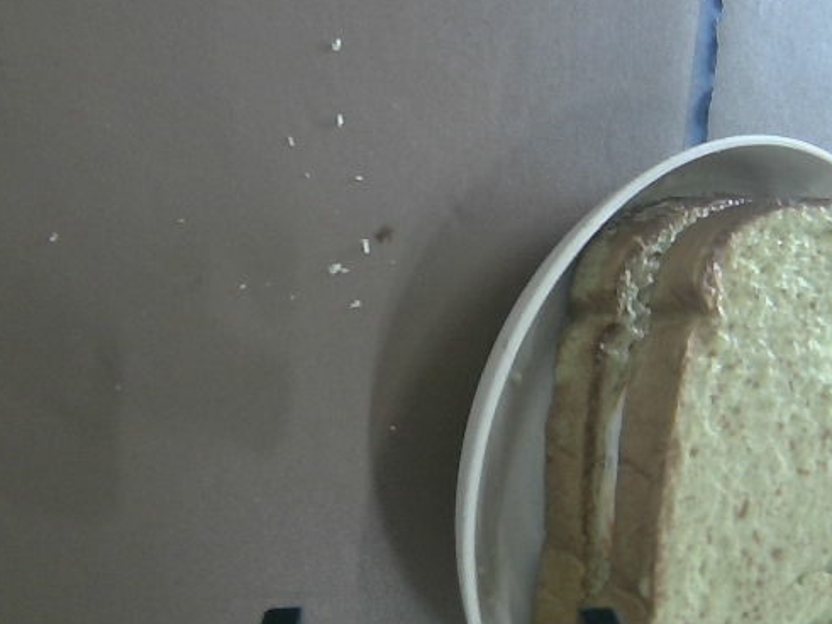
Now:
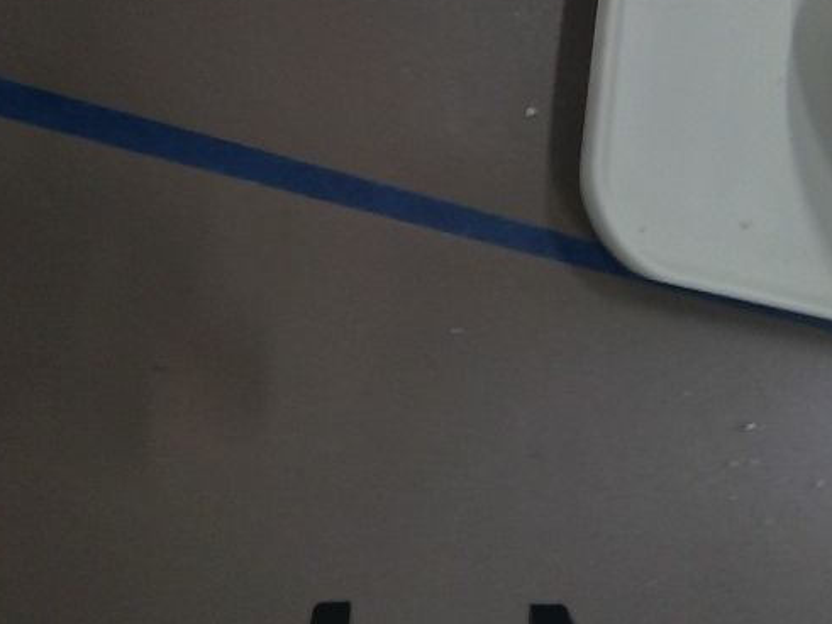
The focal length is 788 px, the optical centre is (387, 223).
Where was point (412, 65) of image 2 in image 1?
out of view
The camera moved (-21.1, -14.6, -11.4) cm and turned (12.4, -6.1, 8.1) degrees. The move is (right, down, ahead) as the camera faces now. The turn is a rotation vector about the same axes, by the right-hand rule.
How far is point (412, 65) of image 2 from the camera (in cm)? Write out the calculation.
Match in image 1: out of view, so can't triangulate
Depth by eye ~ 26.5 cm
